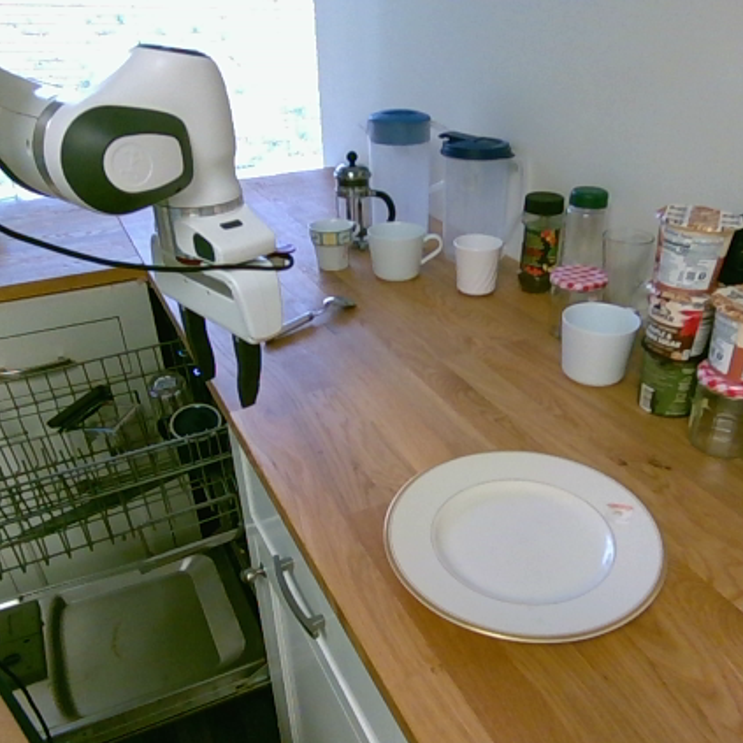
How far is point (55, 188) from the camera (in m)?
0.584
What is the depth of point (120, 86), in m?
0.564
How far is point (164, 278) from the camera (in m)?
0.766
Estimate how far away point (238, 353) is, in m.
0.722
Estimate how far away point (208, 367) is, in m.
0.810
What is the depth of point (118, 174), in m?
0.557
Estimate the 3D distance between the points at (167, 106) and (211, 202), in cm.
9.0
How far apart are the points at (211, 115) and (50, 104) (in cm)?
12.9
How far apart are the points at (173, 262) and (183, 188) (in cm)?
14.5
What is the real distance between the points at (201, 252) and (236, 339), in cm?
10.1
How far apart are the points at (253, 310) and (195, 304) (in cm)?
11.2
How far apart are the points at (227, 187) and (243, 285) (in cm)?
9.8
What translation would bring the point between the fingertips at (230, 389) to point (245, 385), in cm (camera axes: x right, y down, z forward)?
2.9, -0.1, -5.2
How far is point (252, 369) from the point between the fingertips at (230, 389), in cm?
7.1
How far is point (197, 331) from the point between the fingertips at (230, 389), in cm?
7.5
